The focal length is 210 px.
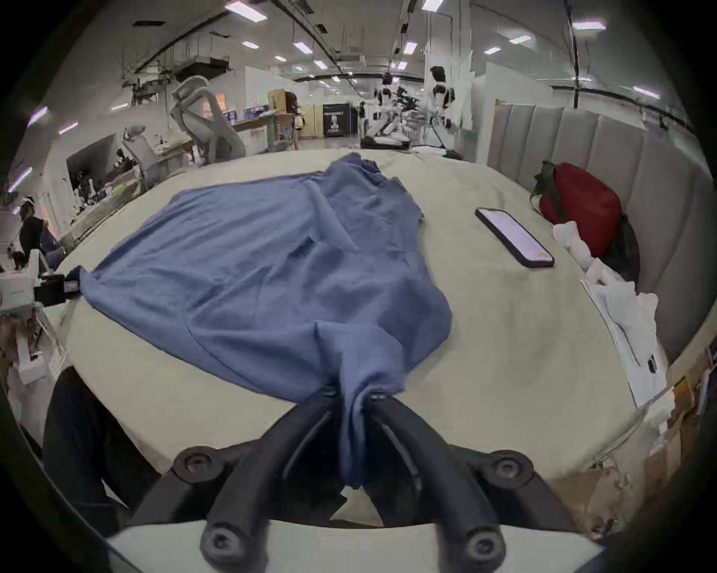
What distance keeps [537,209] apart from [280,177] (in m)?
0.65

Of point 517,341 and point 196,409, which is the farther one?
point 517,341

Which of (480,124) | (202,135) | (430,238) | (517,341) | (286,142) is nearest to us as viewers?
(517,341)

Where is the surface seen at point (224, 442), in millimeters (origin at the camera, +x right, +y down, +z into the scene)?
(-84, 97, 91)

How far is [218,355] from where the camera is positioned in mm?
124

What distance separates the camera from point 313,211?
0.28 metres

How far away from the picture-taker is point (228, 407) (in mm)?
110

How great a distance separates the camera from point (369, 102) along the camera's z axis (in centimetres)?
267.6

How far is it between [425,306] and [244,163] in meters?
0.99

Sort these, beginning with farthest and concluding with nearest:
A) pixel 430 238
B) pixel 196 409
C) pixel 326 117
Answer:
pixel 326 117 > pixel 430 238 > pixel 196 409

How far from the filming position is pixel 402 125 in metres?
2.88

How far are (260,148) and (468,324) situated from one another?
1.52m

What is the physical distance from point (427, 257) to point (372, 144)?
11.804ft

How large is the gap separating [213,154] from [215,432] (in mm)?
1426

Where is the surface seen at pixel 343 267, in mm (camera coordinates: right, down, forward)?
(-13, -17, 187)

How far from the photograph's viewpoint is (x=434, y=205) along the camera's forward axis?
344mm

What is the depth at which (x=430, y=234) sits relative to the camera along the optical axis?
0.27 meters

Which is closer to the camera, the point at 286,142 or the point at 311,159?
the point at 311,159

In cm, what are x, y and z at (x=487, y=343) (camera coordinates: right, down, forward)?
(10.4, 4.6, 14.8)

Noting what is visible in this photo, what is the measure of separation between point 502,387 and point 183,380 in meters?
0.24

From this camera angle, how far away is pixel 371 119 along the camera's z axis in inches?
113.17

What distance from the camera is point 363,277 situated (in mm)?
173

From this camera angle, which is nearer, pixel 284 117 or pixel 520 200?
pixel 520 200
